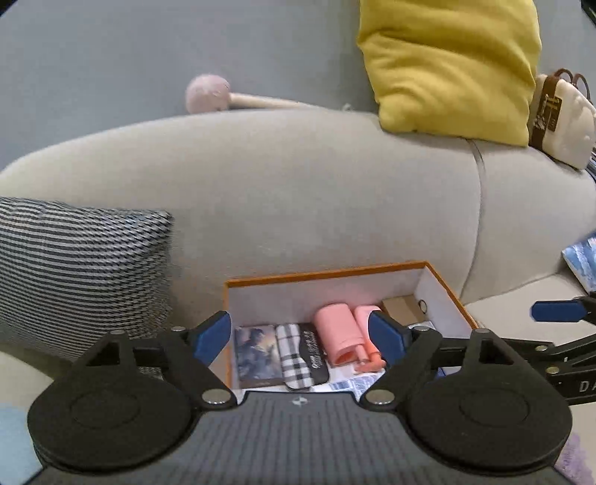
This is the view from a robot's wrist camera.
What depth would a depth sensor at the camera report for the checked cushion at x=75, y=269?
Approx. 21.7 cm
how far away is the pink pom-pom stick at x=209, y=93 from the camera in this shot
Approx. 38.1 cm
For the log: distance between the surface at x=307, y=271 and the yellow pillow at x=451, y=63?
Approx. 39.8 cm
What's the distance to the yellow pillow at x=451, y=63 from the camera position?
Approx. 31.5 cm
Depth of the surface at x=149, y=219 from the viewer?
Approx. 24.1 cm
How far away from the viewer does the surface at x=330, y=180 sit?
Approx. 34.1 cm
Quick sanity check: the surface at x=343, y=22 more than 76 cm out from the camera?
No
